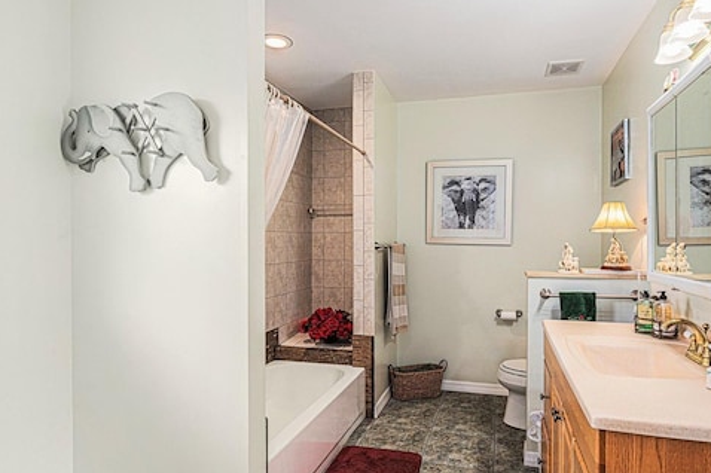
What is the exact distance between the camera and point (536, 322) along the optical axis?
96.4 inches

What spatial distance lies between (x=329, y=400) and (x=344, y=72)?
223 cm

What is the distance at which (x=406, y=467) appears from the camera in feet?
8.16

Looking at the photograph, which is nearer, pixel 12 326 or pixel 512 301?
pixel 12 326

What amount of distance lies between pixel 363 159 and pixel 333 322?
4.25 feet

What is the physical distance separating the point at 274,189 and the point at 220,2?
83 cm

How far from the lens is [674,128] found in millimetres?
1619

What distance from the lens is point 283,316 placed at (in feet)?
12.1

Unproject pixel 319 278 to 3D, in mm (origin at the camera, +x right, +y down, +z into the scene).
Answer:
(-323, 390, 4166)

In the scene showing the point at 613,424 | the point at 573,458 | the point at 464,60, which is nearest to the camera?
the point at 613,424

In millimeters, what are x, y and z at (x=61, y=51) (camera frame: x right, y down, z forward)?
(-1158, -736, 1869)

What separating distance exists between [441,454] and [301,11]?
8.63 feet

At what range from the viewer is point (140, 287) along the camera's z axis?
1820mm

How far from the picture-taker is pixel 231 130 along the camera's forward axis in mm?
1663

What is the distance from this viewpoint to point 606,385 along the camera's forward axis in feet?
3.77

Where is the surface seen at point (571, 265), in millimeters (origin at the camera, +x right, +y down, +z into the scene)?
(1324, 177, 2635)

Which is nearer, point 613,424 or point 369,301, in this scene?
point 613,424

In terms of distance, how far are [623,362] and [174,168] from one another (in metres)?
1.86

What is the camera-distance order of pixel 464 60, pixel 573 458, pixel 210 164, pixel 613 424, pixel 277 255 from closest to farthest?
pixel 613 424, pixel 573 458, pixel 210 164, pixel 464 60, pixel 277 255

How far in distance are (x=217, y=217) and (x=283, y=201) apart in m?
1.98

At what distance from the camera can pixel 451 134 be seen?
3796 millimetres

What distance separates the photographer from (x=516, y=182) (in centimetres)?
362
